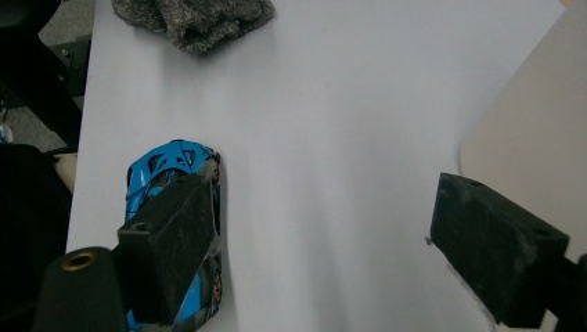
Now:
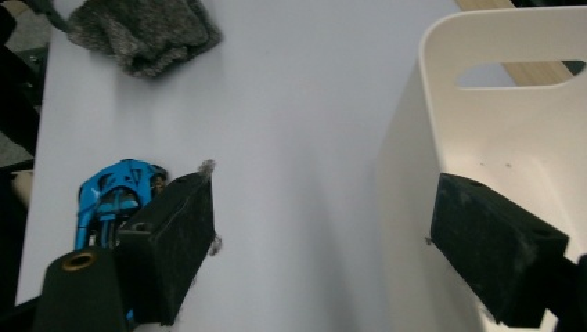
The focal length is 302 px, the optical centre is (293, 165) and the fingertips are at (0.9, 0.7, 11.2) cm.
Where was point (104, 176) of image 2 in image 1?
[154, 157]
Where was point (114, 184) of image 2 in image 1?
[165, 166]
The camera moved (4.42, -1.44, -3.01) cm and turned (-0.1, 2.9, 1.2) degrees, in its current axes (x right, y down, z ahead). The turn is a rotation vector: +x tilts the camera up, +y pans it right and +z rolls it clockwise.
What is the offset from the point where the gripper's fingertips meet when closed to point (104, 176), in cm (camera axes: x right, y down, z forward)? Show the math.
Match in image 1: (154, 157)
Lens distortion: small
Corrected for the turn = (154, 157) rotated by (0.1, -2.9, -1.2) degrees = (135, 159)
Disparity in x = 135 − 104 = 31 px
Pixels from centre = 135 − 293 = -158 px
Depth = (focal length × move right − pixels from centre × move ahead) ÷ disparity = (302 × 4.42 − (-158) × (-3.01)) ÷ 31 = (1334.84 − 475.58) ÷ 31 = 859.26 ÷ 31 = 27.7 cm
Right of the camera = (x − centre x) × depth ÷ focal length = (104 − 293) × 27.7 ÷ 302 = -17.3 cm
Down from the camera = (y − centre y) × depth ÷ focal length = (176 − 165) × 27.7 ÷ 302 = 1.0 cm
Offset = (right, down, depth) − fingertips = (-17.3, 1.0, 27.7) − (0.9, 0.7, 11.2) = (-18.2, 0.3, 16.5) cm
Would the fingertips close on that exact spot? no
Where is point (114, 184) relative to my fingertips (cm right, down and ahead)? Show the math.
Match in image 1: (165, 166)
Lens distortion: small
Corrected for the turn = (165, 166) rotated by (0.1, -2.9, -1.2) degrees = (147, 168)
Disparity in x = 147 − 114 = 33 px
Pixels from centre = 147 − 293 = -146 px
Depth = (focal length × move right − pixels from centre × move ahead) ÷ disparity = (302 × 4.42 − (-146) × (-3.01)) ÷ 33 = (1334.84 − 439.46) ÷ 33 = 895.38 ÷ 33 = 27.1 cm
Right of the camera = (x − centre x) × depth ÷ focal length = (114 − 293) × 27.1 ÷ 302 = -16.1 cm
Down from the camera = (y − centre y) × depth ÷ focal length = (184 − 165) × 27.1 ÷ 302 = 1.7 cm
Offset = (right, down, depth) − fingertips = (-16.1, 1.7, 27.1) − (0.9, 0.7, 11.2) = (-17.0, 1.0, 15.9) cm
Would the fingertips close on that exact spot? no
